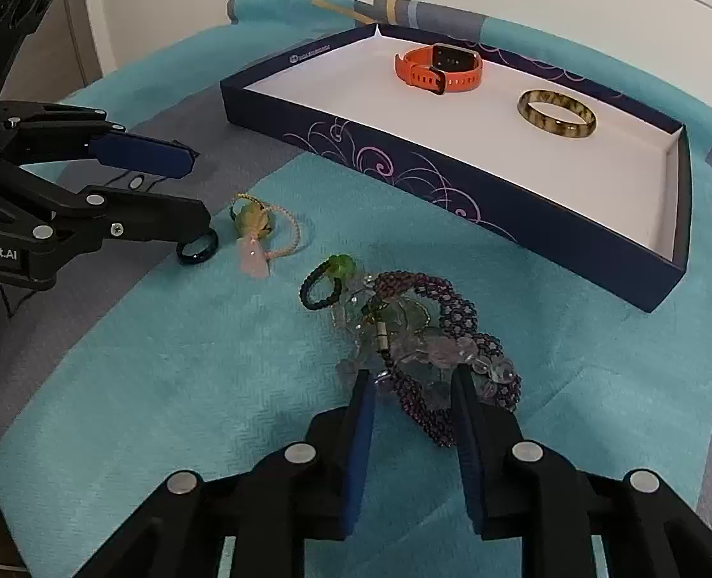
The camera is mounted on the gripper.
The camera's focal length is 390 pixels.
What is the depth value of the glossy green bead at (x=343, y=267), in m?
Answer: 0.153 m.
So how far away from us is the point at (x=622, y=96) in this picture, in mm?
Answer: 220 mm.
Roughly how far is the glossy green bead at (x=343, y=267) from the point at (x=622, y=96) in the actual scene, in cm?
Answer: 25.6 cm.
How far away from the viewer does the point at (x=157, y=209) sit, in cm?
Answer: 13.2 cm.
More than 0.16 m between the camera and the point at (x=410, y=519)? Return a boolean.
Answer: False
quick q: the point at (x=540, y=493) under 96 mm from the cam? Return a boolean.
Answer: True
